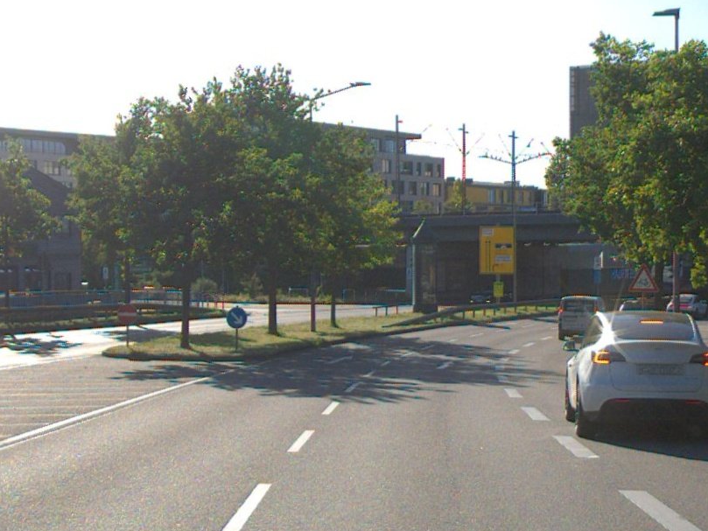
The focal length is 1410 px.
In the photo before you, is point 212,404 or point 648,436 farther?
point 212,404

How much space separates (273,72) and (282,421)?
36058 mm

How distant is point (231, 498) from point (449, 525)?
212cm

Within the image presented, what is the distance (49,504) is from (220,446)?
524cm

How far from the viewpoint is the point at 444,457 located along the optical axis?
15651 millimetres

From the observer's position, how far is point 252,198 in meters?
41.0

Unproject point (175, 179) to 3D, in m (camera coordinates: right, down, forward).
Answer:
(-4.95, -2.27, 39.75)

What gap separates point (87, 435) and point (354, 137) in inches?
1516

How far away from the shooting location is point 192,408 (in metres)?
22.7

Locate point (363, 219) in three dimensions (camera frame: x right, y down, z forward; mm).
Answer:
(390, -1698, 54447)

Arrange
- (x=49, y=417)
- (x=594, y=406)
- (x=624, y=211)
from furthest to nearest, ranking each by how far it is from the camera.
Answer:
(x=624, y=211), (x=49, y=417), (x=594, y=406)

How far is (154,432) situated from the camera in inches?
726

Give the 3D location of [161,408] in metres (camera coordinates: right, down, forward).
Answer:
(-3.06, 2.17, 22.66)

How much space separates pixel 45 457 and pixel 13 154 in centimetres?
4163

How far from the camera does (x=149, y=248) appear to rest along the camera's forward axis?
132 feet

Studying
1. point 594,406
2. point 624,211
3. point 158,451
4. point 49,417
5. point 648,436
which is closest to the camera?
point 158,451

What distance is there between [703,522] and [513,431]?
8757 millimetres

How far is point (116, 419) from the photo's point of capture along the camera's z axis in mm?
20227

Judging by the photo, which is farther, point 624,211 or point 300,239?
point 300,239

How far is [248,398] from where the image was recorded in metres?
25.3

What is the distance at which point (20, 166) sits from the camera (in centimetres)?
5514

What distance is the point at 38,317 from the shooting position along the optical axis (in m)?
56.8

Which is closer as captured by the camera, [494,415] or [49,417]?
[49,417]
